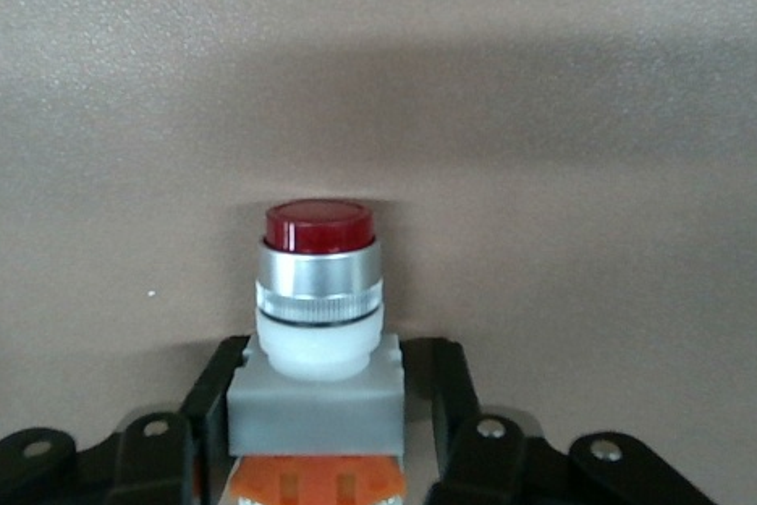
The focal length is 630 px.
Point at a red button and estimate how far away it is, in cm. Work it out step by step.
Position in the image: (303, 225)
Endpoints: (267, 226), (372, 226)
Span in the image = 372 − 267 = 105 px
Actual span ≈ 2.2 cm
Depth = focal length × actual span / span in the image = 630 × 2.2 / 105 = 13.2 cm
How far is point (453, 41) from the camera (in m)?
0.15
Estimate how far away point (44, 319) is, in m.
0.15
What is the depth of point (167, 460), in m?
0.10
